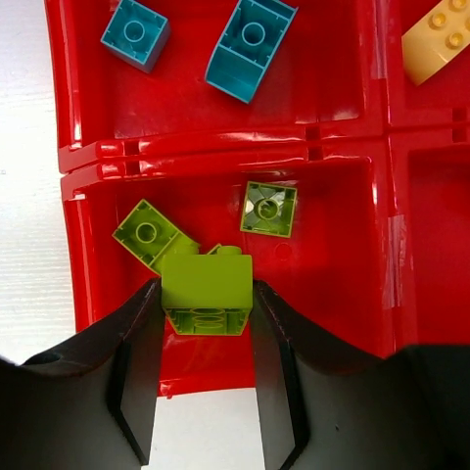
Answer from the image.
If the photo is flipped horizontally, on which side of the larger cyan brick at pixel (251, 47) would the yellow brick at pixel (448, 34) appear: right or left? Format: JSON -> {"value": "left"}
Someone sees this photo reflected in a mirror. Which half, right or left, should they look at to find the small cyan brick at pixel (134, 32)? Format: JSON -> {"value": "right"}
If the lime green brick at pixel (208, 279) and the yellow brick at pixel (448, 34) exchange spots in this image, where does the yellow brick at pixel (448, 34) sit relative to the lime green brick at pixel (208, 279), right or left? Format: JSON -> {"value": "left"}
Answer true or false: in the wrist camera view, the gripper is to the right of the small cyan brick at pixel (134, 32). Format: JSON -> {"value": "true"}
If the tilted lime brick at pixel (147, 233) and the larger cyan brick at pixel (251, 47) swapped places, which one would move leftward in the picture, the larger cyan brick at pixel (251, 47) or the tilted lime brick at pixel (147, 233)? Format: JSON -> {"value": "the larger cyan brick"}
